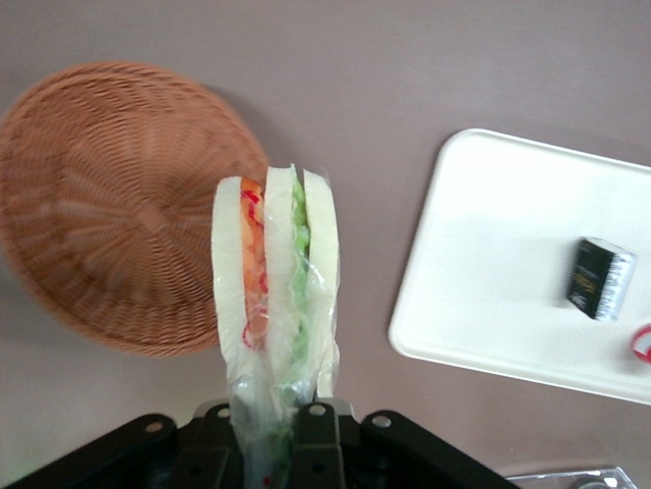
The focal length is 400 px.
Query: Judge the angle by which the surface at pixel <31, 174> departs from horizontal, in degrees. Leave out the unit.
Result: 54
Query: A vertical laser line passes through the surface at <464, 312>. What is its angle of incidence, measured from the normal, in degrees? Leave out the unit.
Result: 1
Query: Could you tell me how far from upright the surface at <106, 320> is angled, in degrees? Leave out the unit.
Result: 30
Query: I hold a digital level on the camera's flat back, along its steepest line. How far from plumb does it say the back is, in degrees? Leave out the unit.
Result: 73
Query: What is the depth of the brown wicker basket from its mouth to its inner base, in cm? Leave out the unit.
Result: 4.3
